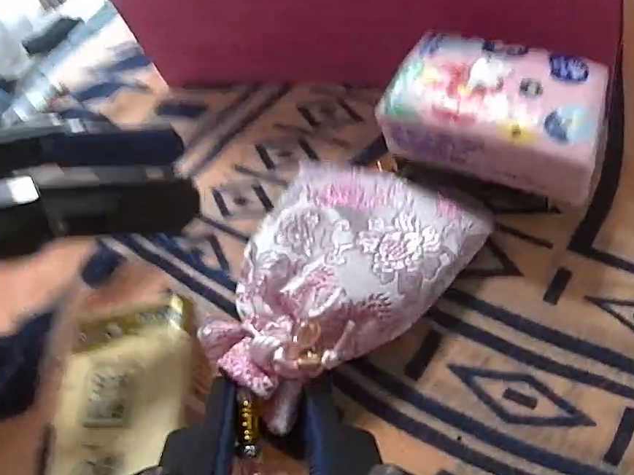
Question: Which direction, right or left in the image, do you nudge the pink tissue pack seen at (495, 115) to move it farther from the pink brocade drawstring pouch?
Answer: Right

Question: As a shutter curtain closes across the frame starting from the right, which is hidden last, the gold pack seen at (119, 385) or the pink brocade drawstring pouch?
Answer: The gold pack

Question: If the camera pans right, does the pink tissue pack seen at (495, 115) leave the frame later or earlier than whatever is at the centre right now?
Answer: Later

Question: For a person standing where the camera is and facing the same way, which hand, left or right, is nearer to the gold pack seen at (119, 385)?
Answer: Left

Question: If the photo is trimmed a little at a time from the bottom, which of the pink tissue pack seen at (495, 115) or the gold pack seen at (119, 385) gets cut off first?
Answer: The gold pack

